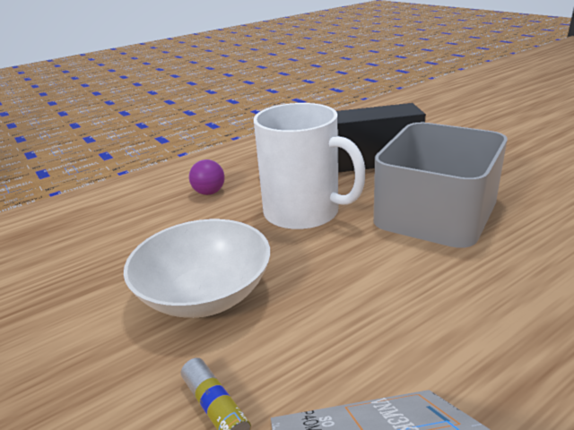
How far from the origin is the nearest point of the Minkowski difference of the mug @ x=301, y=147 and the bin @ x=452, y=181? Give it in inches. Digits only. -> 0.4
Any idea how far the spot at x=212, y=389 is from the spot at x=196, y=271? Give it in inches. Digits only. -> 6.0
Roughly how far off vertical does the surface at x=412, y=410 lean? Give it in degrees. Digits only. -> 53
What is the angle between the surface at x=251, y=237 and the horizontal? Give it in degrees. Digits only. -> 68
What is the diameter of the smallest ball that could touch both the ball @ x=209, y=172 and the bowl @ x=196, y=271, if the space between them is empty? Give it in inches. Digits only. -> 4.3
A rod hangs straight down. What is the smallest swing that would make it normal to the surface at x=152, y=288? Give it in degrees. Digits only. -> 46
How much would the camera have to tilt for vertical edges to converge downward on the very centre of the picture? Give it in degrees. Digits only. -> 59
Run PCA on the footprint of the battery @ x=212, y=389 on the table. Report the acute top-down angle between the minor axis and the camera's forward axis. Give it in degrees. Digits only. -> 55
